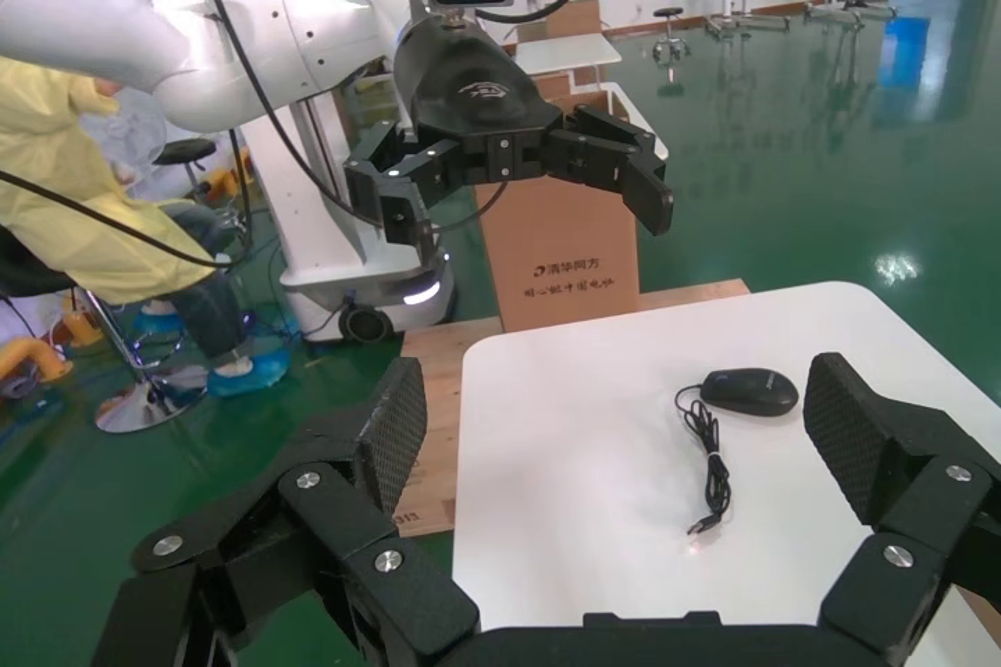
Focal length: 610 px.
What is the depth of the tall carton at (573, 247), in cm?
164.3
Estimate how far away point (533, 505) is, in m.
0.595
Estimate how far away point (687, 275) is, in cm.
244.8
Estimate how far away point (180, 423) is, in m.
2.233
